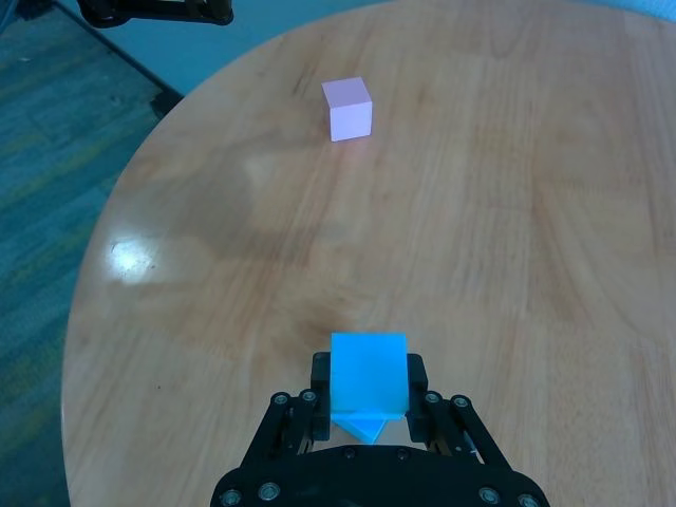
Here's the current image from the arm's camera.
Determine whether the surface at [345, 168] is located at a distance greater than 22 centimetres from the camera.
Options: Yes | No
Yes
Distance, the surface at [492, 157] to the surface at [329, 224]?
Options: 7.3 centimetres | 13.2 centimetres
13.2 centimetres
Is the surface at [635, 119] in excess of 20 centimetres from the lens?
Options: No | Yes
Yes
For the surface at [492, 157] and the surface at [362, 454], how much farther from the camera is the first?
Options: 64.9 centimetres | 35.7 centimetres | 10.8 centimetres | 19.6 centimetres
19.6 centimetres
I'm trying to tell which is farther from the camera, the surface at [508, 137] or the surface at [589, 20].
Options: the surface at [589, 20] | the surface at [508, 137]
the surface at [589, 20]
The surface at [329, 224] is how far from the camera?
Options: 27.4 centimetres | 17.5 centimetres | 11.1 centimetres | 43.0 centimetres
27.4 centimetres
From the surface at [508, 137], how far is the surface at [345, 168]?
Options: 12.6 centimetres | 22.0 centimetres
12.6 centimetres
